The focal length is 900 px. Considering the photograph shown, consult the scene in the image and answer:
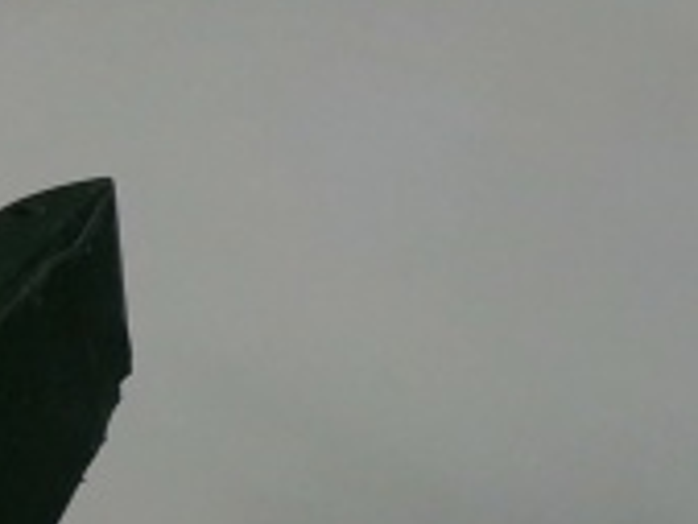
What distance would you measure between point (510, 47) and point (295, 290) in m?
0.129

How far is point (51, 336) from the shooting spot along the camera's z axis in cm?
7.9

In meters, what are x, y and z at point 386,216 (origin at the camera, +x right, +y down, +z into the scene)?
(0.011, -0.014, 0.269)

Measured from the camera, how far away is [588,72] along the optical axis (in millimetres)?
301

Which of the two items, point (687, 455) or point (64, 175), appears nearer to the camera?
point (687, 455)

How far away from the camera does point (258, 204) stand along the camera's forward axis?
281 mm

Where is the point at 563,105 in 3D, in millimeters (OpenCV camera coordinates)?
(72, -52, 292)

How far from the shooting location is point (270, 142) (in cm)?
30.1

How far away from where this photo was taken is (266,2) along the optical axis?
0.363m

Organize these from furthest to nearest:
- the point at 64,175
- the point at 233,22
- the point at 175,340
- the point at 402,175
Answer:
the point at 233,22 > the point at 64,175 > the point at 402,175 > the point at 175,340

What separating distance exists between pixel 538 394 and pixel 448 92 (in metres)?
0.124

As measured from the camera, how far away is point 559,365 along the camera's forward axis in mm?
225

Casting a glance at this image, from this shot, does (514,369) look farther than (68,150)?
No

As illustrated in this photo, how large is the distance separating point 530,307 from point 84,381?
16.8cm

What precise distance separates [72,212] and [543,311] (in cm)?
17.0

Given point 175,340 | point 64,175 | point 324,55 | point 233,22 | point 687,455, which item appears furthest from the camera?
point 233,22

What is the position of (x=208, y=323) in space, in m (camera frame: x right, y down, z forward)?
(-0.038, 0.016, 0.251)

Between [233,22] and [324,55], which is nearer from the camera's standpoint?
[324,55]

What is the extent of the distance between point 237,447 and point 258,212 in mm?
81

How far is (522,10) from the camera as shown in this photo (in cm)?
33.3

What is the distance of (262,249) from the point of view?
10.54 inches

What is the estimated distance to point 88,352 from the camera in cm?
8.7

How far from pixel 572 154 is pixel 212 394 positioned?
130 millimetres
